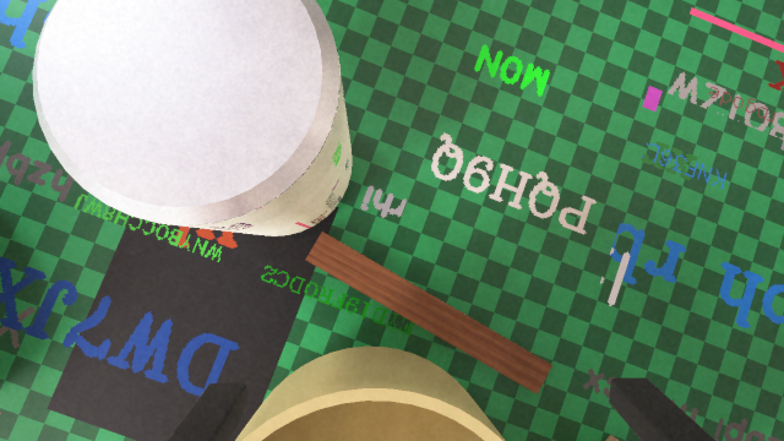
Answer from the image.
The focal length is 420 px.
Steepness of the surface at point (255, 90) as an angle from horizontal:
0°
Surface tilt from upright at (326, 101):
45°
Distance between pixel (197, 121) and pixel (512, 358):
6.9 in
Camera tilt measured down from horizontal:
85°
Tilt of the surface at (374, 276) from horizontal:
0°
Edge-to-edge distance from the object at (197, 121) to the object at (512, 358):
0.2 in
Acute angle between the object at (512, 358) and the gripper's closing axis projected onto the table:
31°
